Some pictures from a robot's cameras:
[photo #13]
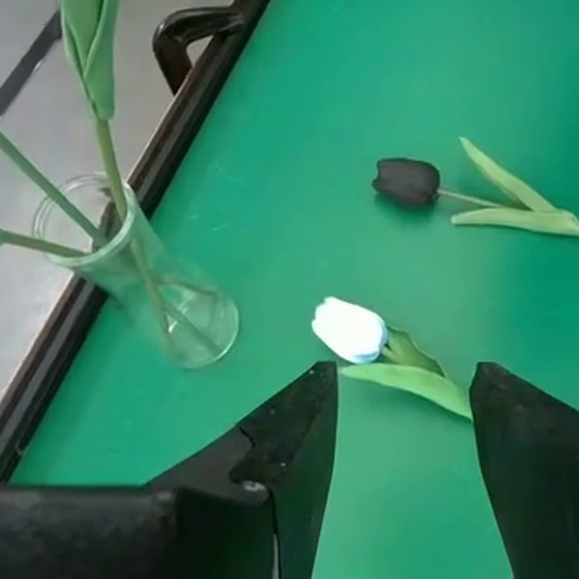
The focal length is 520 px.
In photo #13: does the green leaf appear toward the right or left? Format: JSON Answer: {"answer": "right"}
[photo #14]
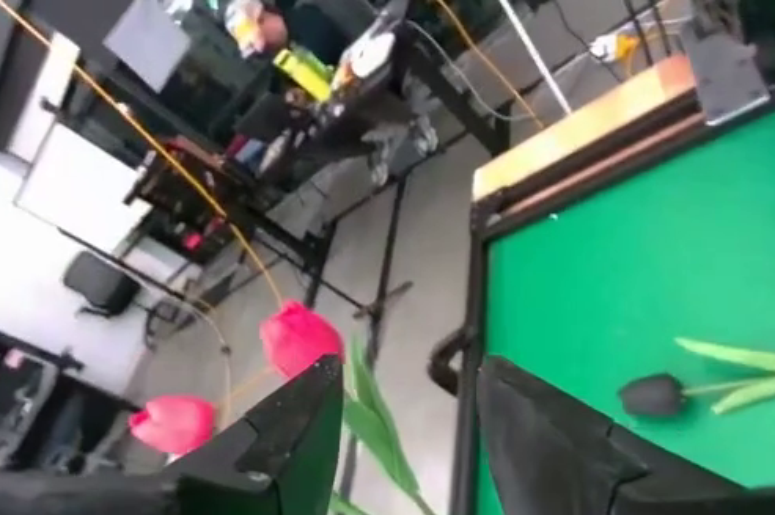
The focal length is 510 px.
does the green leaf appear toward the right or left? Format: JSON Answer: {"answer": "right"}
